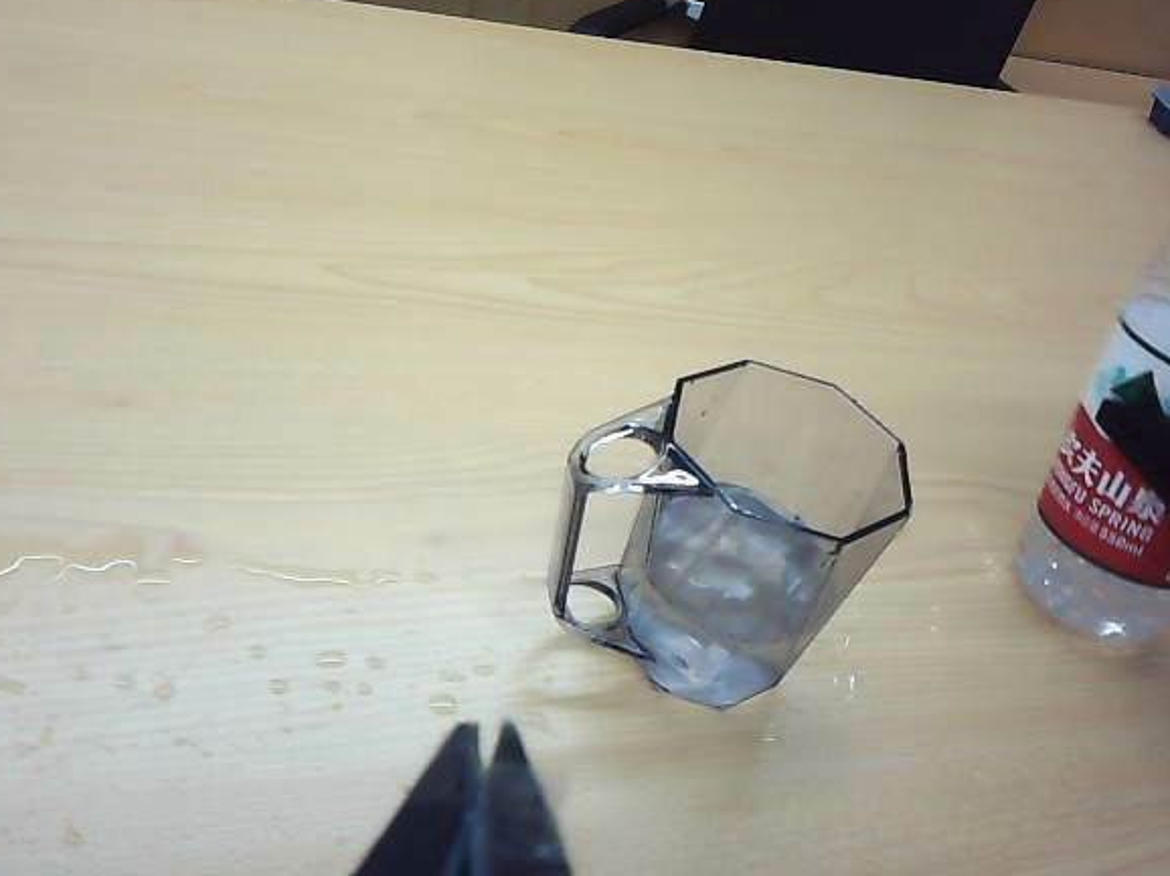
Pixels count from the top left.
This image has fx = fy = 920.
Prompt: Which way does the bottle located at <1116, 512> slide in the picture if it's pulled away from the mug, right or left?
Response: right

Prompt: If the mug had been mistakenly moved to exactly where the bottle located at <1116, 512> is, which way would it need to go back in the image, left or right?
Response: left

